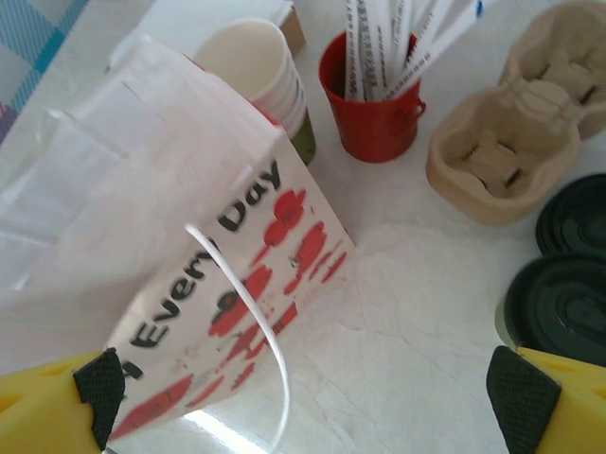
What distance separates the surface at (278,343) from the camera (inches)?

16 inches

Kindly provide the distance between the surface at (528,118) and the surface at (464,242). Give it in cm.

13 centimeters

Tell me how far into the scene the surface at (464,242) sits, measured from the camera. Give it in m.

0.39 meters

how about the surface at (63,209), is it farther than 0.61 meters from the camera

No

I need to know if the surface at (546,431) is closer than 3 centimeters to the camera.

No

